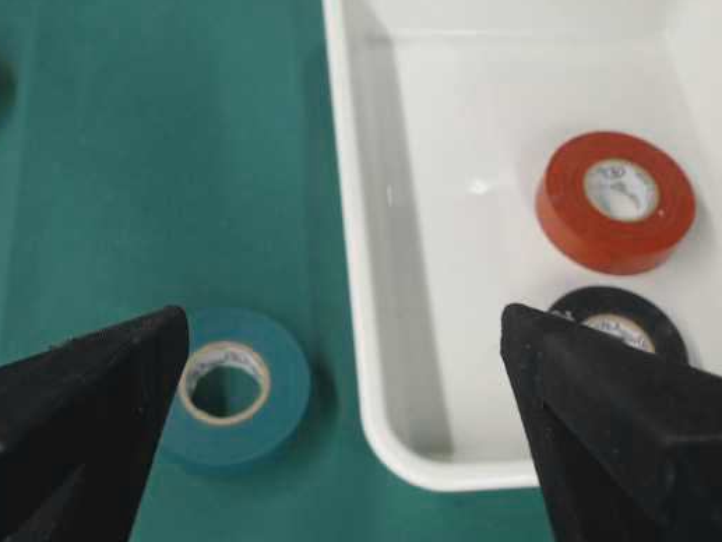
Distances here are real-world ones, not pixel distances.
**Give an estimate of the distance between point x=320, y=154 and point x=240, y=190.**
approx 4.5 cm

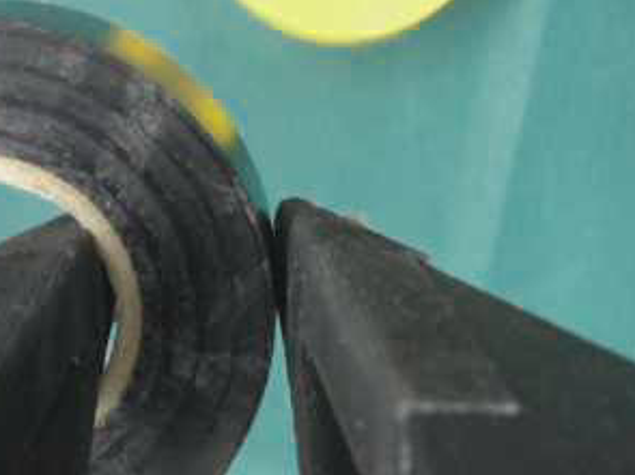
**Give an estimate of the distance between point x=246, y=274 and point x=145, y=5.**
approx 20.8 cm

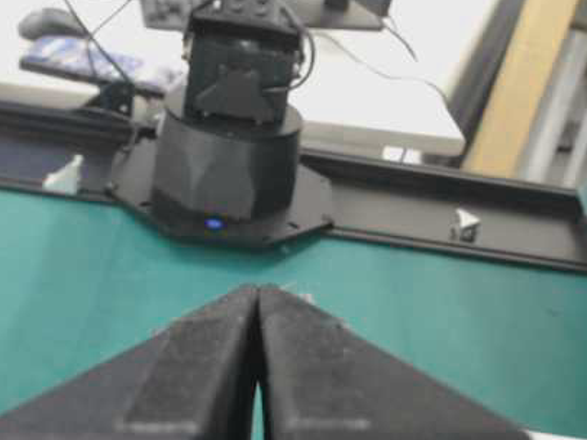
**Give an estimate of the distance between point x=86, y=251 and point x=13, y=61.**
approx 53.7 cm

